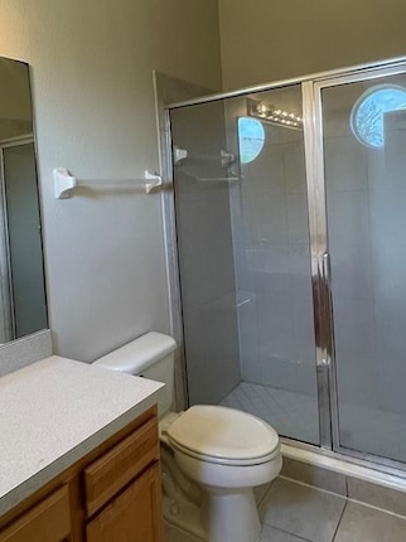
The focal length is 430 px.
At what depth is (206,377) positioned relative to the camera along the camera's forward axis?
8.68 ft

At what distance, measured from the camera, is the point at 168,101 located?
7.06 ft

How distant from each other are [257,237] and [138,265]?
901 mm

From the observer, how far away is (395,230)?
236 cm

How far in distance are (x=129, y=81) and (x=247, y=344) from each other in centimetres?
178

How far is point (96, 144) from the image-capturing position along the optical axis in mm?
1756

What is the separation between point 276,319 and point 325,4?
186cm

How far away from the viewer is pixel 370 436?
229 cm

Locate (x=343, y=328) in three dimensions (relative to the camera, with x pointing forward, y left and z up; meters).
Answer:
(2.42, -0.74, -0.28)

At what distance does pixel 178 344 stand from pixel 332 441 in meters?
0.85

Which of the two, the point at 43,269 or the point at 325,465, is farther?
the point at 325,465

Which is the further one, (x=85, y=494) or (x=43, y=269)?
(x=43, y=269)

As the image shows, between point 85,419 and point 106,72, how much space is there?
1.41 meters

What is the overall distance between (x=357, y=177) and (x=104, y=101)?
138cm

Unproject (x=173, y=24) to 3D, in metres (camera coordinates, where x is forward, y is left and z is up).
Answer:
(2.18, 0.16, 1.36)

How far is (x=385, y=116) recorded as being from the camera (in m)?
2.19

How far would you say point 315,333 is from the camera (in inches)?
88.2

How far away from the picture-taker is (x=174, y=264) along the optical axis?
2.30 meters

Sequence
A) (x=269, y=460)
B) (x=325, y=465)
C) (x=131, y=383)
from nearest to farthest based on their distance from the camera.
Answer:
1. (x=131, y=383)
2. (x=269, y=460)
3. (x=325, y=465)

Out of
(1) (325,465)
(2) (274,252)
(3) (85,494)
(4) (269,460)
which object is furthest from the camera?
(2) (274,252)

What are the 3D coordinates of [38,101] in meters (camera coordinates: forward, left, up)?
(1.49, 0.62, 0.64)

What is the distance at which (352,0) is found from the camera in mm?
2240
